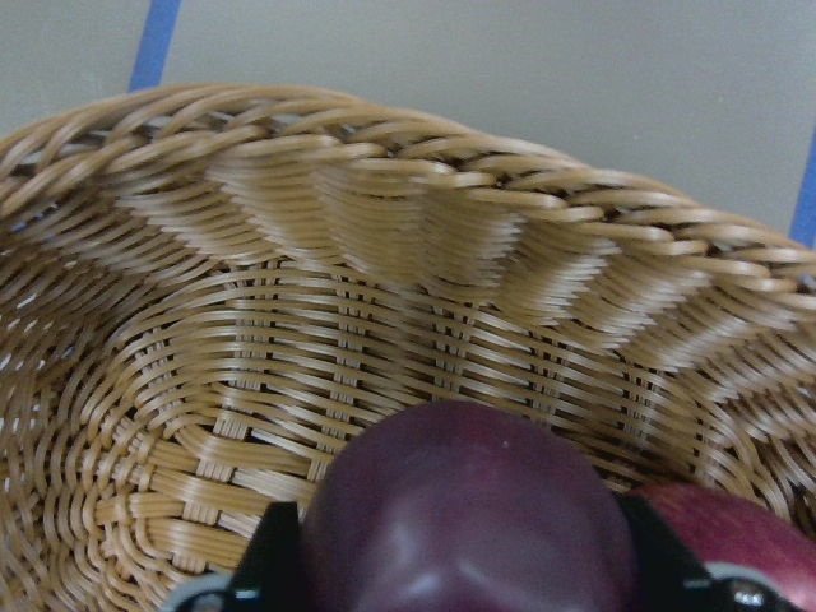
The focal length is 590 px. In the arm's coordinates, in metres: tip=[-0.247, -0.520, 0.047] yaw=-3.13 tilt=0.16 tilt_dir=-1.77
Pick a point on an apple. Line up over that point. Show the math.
Apple: pixel (732, 534)
Going straight down, the gripper lands at: (454, 519)
Error right in the picture ~ 0.070 m
Error up in the picture ~ -0.002 m
Picture right, in the arm's axes = (cos(yaw), sin(yaw)) = (cos(-3.13), sin(-3.13)) = (-1.000, -0.012)
Picture up, in the arm's axes = (-sin(yaw), cos(yaw)) = (0.012, -1.000)
Move = error right * picture right + error up * picture up = 0.070 * (-1.000, -0.012) + (-0.002) * (0.012, -1.000) = (-0.070, 0.001) m
Target = tip + move = (-0.247, -0.520) + (-0.070, 0.001) = (-0.317, -0.519) m
Distance to move = sqrt((-0.070)**2 + 0.001**2) = 0.070 m
Lined up to begin with (within 0.02 m)? 0.070 >= 0.02, so no
